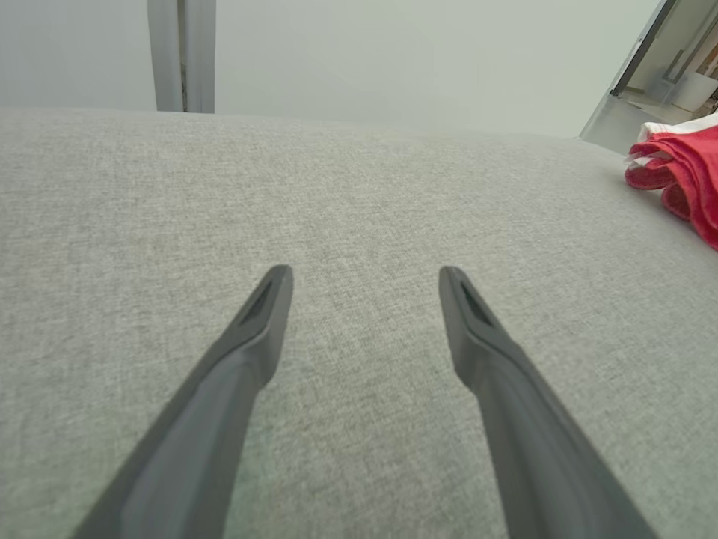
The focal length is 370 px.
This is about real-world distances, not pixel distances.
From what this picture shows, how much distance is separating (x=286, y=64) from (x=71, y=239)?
495 mm

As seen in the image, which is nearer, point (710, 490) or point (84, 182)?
point (710, 490)

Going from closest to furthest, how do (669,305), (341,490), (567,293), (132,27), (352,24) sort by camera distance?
(341,490) → (567,293) → (669,305) → (132,27) → (352,24)

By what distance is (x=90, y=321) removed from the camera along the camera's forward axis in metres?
0.106

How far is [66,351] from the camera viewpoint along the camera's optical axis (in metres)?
0.098

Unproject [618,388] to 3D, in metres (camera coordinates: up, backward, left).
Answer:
(-0.046, -0.141, -0.101)

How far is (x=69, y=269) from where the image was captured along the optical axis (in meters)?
0.117

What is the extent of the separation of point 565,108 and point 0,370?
1.073 meters

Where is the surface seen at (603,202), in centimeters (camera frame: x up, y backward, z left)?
(5.4, -29.0, -19.7)

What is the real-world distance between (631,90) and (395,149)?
430.2cm

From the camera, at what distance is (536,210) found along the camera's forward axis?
0.784 feet

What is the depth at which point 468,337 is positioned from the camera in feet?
0.261

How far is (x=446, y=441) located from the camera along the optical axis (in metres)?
0.108

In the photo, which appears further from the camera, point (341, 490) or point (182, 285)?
point (182, 285)

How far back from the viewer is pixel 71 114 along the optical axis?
0.203 meters

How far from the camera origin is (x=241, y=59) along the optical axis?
1.621 ft

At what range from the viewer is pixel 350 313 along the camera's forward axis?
0.133 metres

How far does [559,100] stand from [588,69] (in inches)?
3.43

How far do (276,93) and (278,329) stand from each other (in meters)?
0.551

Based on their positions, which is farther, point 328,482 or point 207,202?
point 207,202

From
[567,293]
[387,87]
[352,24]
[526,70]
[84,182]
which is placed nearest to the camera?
[84,182]

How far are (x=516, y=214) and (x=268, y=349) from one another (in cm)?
19.3

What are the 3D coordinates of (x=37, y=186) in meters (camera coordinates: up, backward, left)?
(0.034, -0.143, 0.133)
